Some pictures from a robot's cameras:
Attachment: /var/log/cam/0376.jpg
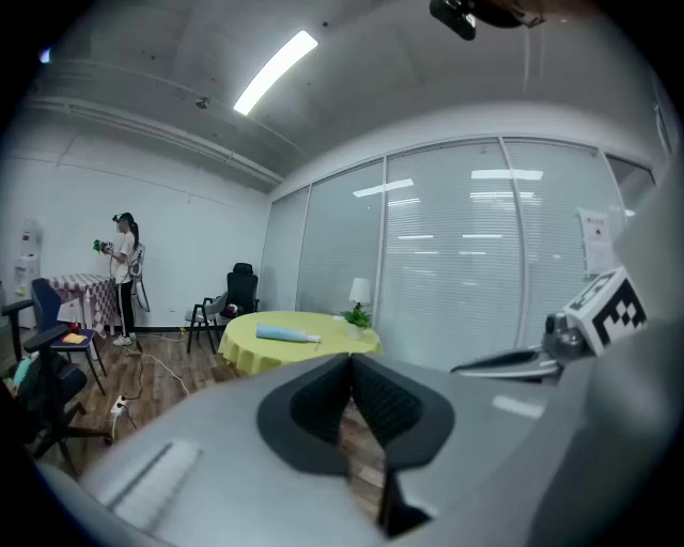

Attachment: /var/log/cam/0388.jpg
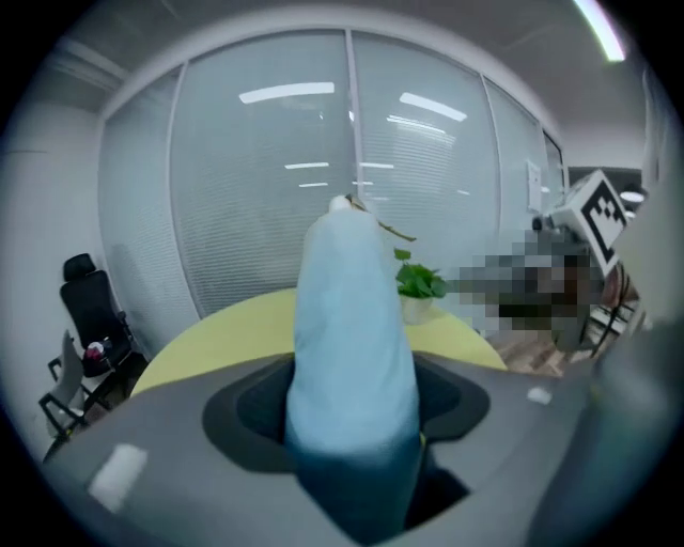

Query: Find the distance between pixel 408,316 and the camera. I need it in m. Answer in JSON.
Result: {"estimate_m": 0.47}
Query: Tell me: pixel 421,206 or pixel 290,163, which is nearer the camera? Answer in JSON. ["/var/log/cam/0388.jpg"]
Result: {"estimate": "pixel 290,163"}
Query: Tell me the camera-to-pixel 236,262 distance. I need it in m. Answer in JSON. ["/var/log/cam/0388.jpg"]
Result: {"estimate_m": 0.78}
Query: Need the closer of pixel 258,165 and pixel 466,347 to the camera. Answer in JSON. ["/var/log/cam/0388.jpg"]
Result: {"estimate": "pixel 466,347"}
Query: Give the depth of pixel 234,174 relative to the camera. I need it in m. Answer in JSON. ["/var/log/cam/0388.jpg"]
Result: {"estimate_m": 0.65}
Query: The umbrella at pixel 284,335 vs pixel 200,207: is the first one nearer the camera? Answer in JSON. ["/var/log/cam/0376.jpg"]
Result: {"estimate": true}
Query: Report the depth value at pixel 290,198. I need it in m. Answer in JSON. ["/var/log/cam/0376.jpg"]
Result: {"estimate_m": 2.36}
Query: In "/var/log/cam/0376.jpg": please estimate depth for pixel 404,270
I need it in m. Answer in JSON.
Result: {"estimate_m": 1.24}
